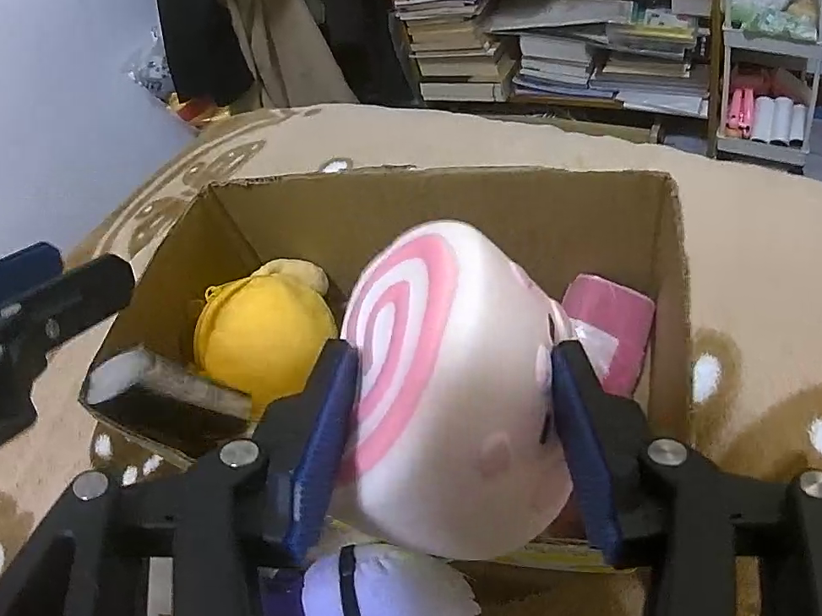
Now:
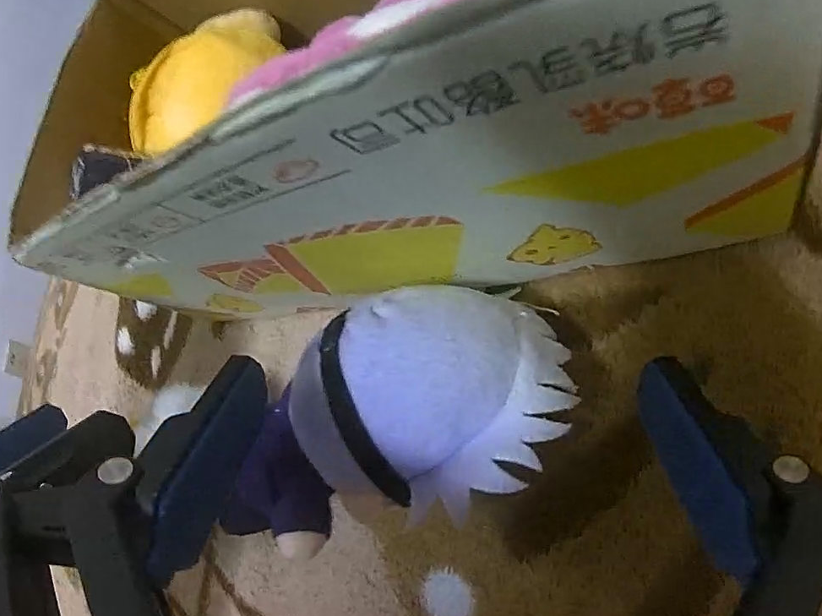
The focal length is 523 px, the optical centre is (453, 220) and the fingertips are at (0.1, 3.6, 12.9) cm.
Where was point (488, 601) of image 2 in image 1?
out of view
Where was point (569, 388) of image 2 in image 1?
out of view
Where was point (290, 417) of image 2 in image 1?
[302, 600]
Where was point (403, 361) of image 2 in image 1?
[390, 596]
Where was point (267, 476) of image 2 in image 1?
out of view
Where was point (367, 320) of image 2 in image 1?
[373, 565]
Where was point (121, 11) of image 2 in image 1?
[210, 215]
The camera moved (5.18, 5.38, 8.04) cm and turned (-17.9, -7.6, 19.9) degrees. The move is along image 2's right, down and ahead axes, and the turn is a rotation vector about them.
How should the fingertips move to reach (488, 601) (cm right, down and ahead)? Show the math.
Same point in image 1: out of view, so can't triangulate
Depth by eye ≈ 12.8 cm
Right of the camera ≈ 1.1 cm
Down from the camera ≈ 11.6 cm
From the fingertips = (right, down, depth) - fingertips = (1.1, 11.6, 12.8) - (0.1, 3.6, 12.9) = (1.0, 8.0, -0.1) cm
Between the fingers? no
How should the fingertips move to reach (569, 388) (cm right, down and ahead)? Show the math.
Same point in image 1: out of view, so can't triangulate
Depth by eye ≈ 11.4 cm
Right of the camera ≈ 2.7 cm
Down from the camera ≈ 3.9 cm
From the fingertips = (right, down, depth) - fingertips = (2.7, 3.9, 11.4) - (0.1, 3.6, 12.9) = (2.6, 0.3, -1.5) cm
Between the fingers? maybe
